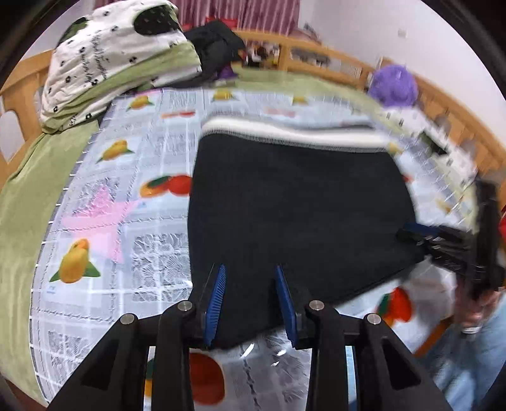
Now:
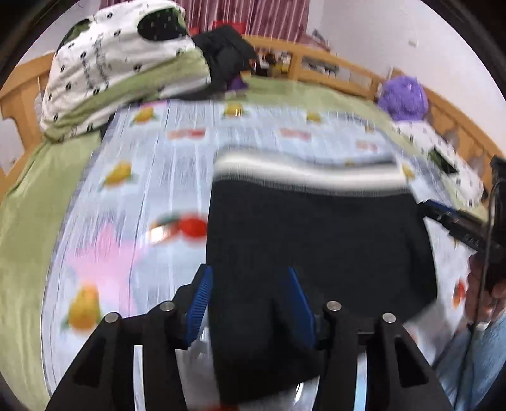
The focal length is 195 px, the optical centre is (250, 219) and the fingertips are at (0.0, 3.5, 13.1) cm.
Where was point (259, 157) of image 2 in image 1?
[241, 119]
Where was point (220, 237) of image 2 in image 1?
[204, 184]
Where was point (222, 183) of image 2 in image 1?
[207, 137]
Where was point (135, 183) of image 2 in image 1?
[129, 155]
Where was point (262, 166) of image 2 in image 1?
[244, 124]
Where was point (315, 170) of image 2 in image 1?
[294, 129]
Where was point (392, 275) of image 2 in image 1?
[375, 226]
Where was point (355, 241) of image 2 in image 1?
[333, 192]
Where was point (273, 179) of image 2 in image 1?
[253, 134]
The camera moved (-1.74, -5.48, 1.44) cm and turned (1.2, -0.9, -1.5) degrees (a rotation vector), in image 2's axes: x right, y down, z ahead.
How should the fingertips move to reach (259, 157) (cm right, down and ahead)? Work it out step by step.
Same point in image 1: (241, 119)
Lens distortion: too large to triangulate
Depth ≈ 26.9 cm
Right of the camera ≈ 1.3 cm
Down from the camera ≈ -8.9 cm
Offset = (right, down, depth) − fingertips = (1.3, -8.9, 26.9) − (0.0, 3.5, 13.1) = (1.3, -12.4, 13.8) cm
Between the fingers? no
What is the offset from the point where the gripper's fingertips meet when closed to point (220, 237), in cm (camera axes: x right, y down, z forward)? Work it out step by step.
Same point in image 1: (204, 184)
Lens distortion: small
Without the rotation = (204, 184) rotated by (-1.2, 0.9, 1.5) degrees = (208, 187)
Shift in y = 187 − 237 = -50 px
Pixels from centre = 187 − 219 = -32 px
Depth = (focal length × move down − pixels from centre × move ahead) ÷ shift = (195 × (-5.48) − (-32) × 1.44) ÷ (-50) = (-1068.6 − (-46.08)) ÷ (-50) = -1022.52 ÷ (-50) = 20.5 cm
Right of the camera = (x − centre x) × depth ÷ focal length = (220 − 250) × 20.5 ÷ 195 = -3.2 cm
Down from the camera = (y − centre y) × depth ÷ focal length = (237 − 219) × 20.5 ÷ 195 = 1.9 cm
Offset = (right, down, depth) − fingertips = (-3.2, 1.9, 20.5) − (0.0, 3.5, 13.1) = (-3.2, -1.6, 7.4) cm
Between the fingers? no
